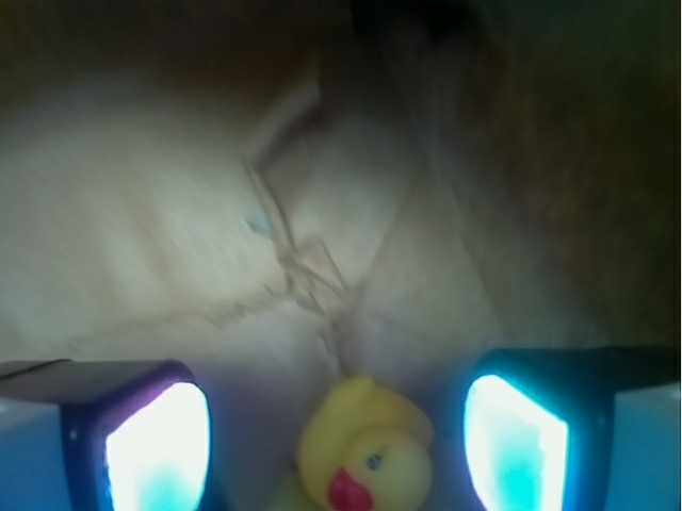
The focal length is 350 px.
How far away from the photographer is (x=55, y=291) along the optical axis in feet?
0.33

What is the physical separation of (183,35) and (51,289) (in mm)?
89

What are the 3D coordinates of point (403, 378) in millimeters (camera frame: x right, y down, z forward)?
(24, 35, 105)

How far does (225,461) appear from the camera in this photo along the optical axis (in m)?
0.10

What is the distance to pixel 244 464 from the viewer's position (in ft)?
0.33

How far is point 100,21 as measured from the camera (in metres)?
0.10

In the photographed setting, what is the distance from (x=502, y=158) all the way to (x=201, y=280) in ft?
0.33

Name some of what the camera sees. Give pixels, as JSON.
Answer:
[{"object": "yellow duck", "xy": [364, 452]}]

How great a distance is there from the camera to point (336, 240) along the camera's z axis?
4.25 inches

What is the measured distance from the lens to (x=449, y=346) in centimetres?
10.7

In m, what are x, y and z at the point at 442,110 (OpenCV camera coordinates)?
(0.038, -0.048, 0.110)

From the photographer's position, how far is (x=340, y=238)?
0.11 m

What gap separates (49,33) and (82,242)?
69mm

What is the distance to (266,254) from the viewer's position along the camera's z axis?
0.353 feet

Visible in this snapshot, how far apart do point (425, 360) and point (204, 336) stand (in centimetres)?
6.7
